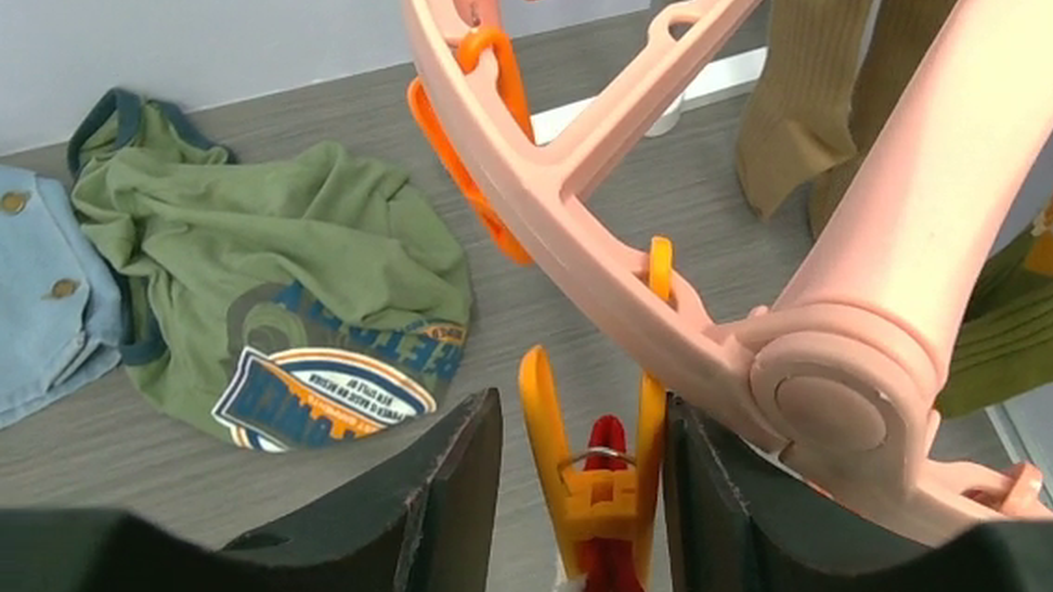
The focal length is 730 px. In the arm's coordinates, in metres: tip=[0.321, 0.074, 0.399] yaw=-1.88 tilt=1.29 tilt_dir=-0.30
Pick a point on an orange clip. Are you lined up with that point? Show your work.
Orange clip: pixel (591, 505)
Where the gripper would land, going straight down: (600, 582)
Error right in the picture ≈ 0.002 m
Error up in the picture ≈ -0.018 m, after correcting for the viewing angle (in raw pixels, the point is above the landing spot)
Picture right, in the arm's axes = (cos(yaw), sin(yaw)) = (cos(-1.88), sin(-1.88)) = (-0.304, -0.953)
Picture up, in the arm's axes = (-sin(yaw), cos(yaw)) = (0.953, -0.304)
Move = error right · picture right + error up · picture up = 0.002 · (-0.304, -0.953) + (-0.018) · (0.953, -0.304) = (-0.018, 0.004) m
Goal = tip + move = (0.321, 0.074) + (-0.018, 0.004) = (0.303, 0.078) m
Distance to move = √((-0.018)² + 0.004²) = 0.018 m
Lined up (within 0.02 m)? 0.018 < 0.02, so yes
